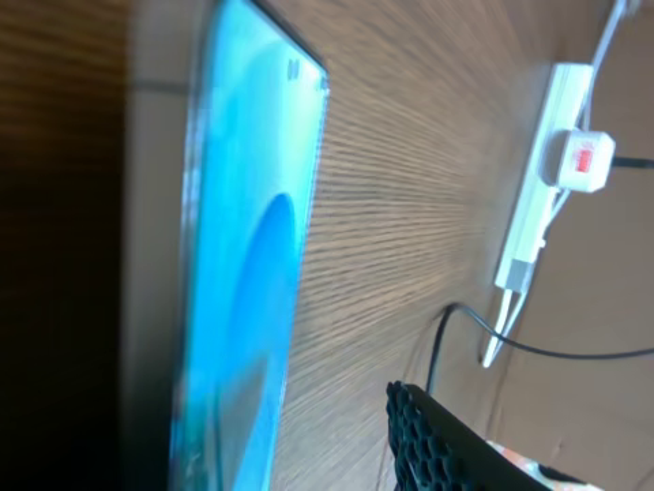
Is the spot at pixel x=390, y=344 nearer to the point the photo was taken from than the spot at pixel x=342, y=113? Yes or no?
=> no
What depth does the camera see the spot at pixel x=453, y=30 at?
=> 0.181 metres
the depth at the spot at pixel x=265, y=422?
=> 0.123 metres
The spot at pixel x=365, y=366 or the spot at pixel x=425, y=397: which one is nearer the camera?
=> the spot at pixel x=425, y=397
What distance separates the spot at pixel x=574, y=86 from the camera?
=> 0.390 metres
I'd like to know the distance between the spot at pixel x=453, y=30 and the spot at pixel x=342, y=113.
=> 0.086 metres
